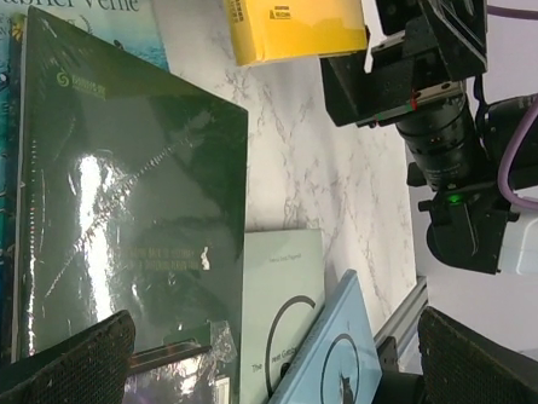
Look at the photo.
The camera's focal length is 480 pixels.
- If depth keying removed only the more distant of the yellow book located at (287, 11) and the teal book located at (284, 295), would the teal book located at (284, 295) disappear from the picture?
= yes
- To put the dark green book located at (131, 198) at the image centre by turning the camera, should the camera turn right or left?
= left
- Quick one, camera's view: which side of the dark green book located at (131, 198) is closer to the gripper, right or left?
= right
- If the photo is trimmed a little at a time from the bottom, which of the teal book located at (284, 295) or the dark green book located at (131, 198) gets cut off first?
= the teal book
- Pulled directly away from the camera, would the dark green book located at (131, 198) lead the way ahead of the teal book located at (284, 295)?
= no
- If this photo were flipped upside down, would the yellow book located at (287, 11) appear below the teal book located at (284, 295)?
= yes
